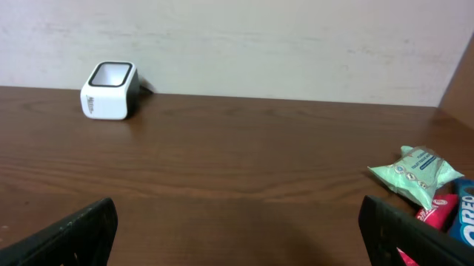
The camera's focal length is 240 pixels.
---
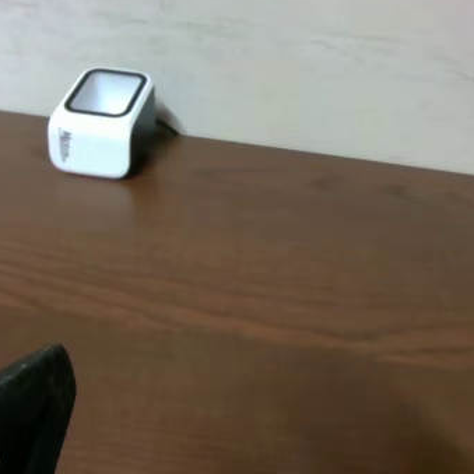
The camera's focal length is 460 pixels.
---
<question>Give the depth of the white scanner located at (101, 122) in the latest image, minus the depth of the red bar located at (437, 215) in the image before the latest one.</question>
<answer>15.6 centimeters</answer>
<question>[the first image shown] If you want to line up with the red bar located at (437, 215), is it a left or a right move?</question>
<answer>right</answer>
